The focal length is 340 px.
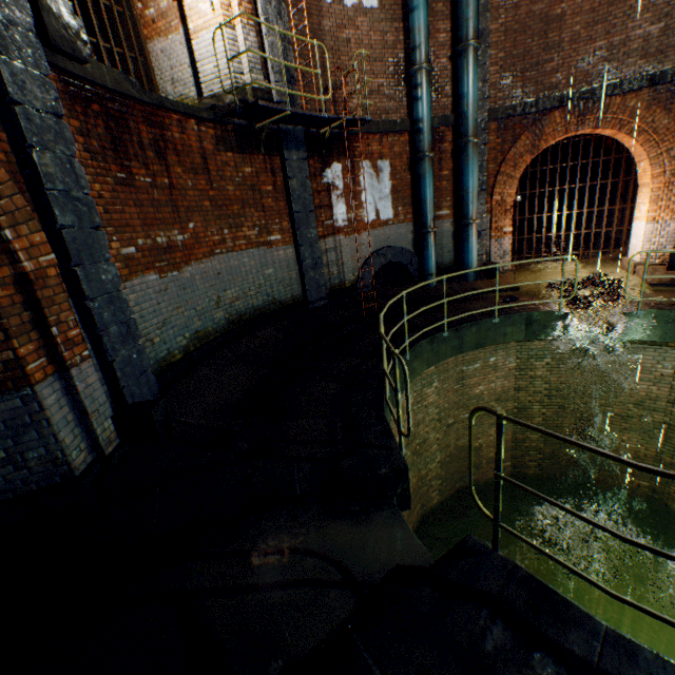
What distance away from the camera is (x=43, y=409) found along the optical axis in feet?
11.0

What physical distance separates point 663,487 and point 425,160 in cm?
1019

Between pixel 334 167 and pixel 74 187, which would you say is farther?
pixel 334 167

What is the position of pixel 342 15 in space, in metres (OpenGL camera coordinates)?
(0.11, 7.80, -8.17)

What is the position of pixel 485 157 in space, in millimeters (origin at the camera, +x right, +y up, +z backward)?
(4274, 5187, -9734)

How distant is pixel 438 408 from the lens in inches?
328

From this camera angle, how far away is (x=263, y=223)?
7.78 m

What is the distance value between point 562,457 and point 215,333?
9.64 m

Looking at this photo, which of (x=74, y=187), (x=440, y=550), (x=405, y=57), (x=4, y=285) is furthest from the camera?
(x=440, y=550)

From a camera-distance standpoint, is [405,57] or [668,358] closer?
[668,358]

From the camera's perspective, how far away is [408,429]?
3588 millimetres

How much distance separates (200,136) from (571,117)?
950 centimetres

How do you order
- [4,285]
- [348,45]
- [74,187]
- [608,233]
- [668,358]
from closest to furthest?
[4,285] → [74,187] → [668,358] → [348,45] → [608,233]

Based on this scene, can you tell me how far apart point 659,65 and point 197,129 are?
10.8m

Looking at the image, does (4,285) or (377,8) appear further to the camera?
(377,8)

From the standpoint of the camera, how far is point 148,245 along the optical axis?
17.2 ft

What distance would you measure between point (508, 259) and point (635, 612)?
426 inches

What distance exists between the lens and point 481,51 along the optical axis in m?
8.91

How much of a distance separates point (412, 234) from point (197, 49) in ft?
22.4

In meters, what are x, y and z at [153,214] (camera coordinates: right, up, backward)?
(-2.93, 1.95, -5.37)

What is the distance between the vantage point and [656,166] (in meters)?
8.71

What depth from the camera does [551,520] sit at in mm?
10109

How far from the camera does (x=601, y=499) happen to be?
30.2 ft
